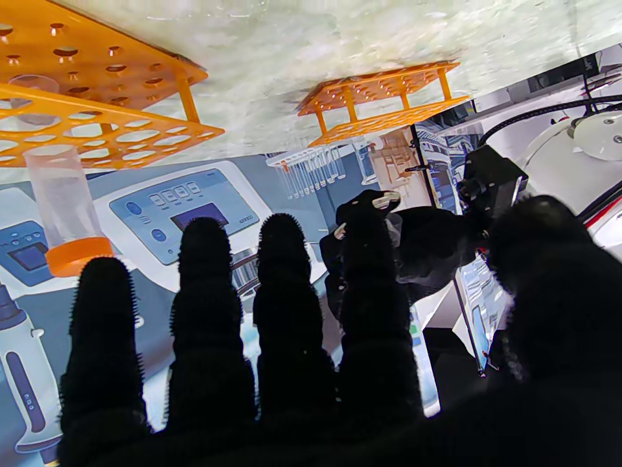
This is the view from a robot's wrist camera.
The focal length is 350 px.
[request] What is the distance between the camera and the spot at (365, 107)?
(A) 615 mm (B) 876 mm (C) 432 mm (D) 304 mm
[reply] A
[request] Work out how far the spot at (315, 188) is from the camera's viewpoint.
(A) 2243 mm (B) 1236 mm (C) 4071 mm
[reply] B
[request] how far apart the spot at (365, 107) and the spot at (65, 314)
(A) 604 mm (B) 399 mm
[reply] A
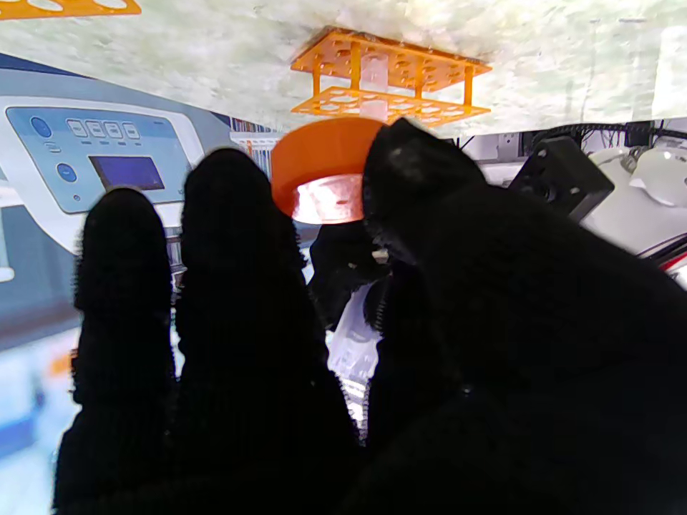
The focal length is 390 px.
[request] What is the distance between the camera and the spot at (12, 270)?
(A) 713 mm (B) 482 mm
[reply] B
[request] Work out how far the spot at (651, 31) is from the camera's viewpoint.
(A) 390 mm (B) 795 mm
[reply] A
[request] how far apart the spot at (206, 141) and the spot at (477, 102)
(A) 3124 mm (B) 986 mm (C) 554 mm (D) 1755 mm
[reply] C
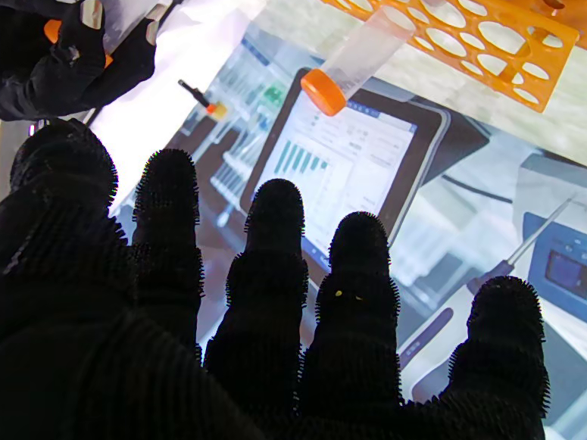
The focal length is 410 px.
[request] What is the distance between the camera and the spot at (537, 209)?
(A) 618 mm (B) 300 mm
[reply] A
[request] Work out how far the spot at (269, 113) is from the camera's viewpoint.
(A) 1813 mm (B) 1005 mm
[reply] B
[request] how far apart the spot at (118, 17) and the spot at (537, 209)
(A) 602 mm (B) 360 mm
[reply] A
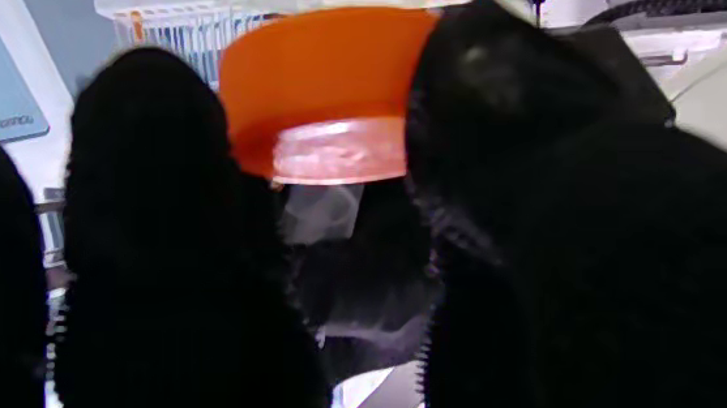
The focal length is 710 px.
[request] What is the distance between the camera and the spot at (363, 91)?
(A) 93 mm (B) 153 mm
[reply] A
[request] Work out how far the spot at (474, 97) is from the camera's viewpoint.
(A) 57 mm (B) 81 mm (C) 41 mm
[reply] B
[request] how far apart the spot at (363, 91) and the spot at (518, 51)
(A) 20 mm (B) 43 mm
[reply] A
